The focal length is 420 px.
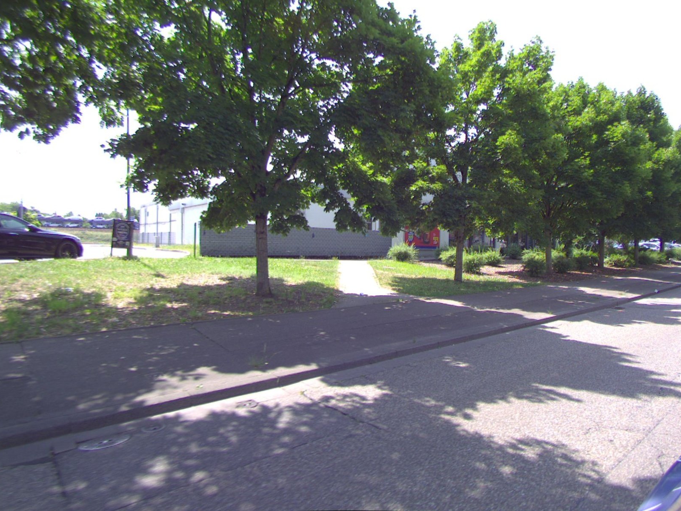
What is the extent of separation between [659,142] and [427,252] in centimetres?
1338

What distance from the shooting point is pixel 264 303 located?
917 cm

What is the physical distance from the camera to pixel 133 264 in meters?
12.8

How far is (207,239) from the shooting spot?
726 inches

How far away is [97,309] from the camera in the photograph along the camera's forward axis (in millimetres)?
7790

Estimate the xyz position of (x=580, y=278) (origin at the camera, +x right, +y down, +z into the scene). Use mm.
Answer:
(11060, 1013, 19177)

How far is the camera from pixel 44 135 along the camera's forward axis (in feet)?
30.2

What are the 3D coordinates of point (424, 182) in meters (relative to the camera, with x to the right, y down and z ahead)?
(2.30, -1.92, 11.40)

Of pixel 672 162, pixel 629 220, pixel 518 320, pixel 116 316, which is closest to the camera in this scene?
pixel 116 316

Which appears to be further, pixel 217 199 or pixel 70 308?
pixel 217 199

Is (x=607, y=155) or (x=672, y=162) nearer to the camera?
(x=607, y=155)

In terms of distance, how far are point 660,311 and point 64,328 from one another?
43.7 ft

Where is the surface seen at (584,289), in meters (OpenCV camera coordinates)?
(8.62, 1.16, 14.73)

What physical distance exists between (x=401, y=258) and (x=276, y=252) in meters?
6.66

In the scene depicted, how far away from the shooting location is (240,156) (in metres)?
8.57

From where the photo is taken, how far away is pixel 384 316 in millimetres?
8410

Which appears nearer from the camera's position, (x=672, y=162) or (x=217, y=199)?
(x=217, y=199)

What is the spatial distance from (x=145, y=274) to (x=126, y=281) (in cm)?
107

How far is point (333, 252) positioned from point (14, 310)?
15907mm

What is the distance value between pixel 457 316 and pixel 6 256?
11.8 metres

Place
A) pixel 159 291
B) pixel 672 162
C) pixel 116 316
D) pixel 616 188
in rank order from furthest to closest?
pixel 672 162
pixel 616 188
pixel 159 291
pixel 116 316

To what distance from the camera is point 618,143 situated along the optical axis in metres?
17.1

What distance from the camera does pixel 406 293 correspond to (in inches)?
489
